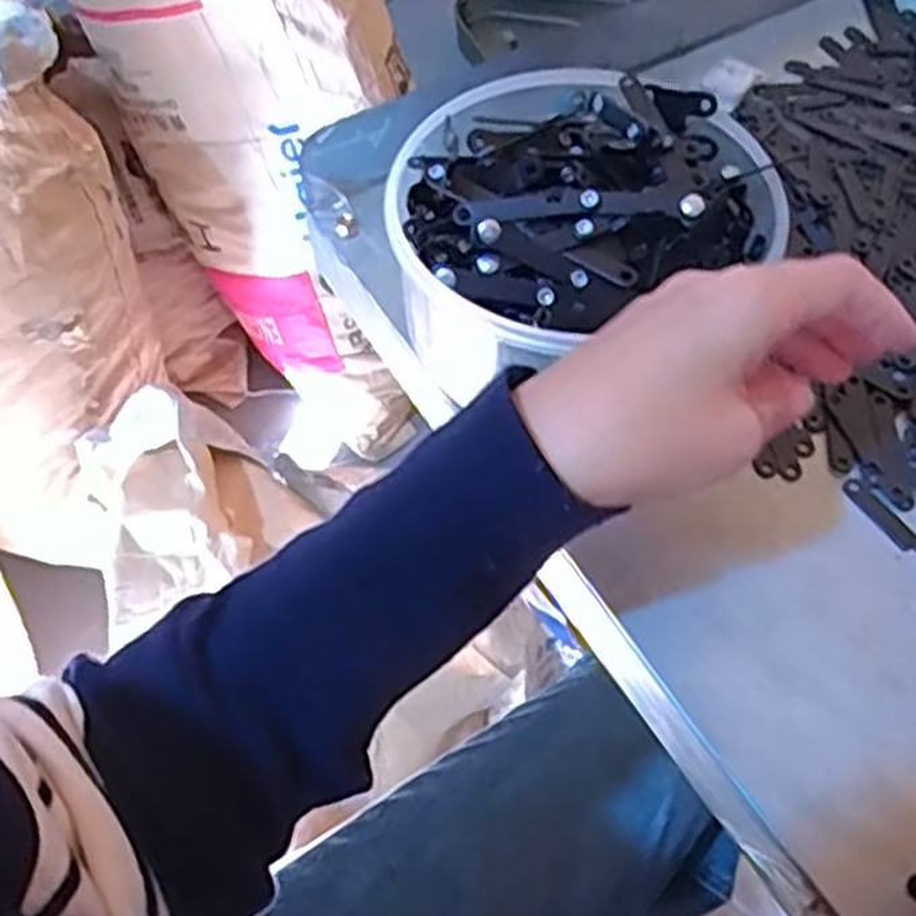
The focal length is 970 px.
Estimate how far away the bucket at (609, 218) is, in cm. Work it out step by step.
Edges: (406, 327), (771, 158)
True size ≈ 16.5 cm
Apparent size = √((771 - 406)² + (327 - 158)²) = 402 px
Depth = focal length × true size / apparent size = 970 × 16.5 / 402 = 39.8 cm
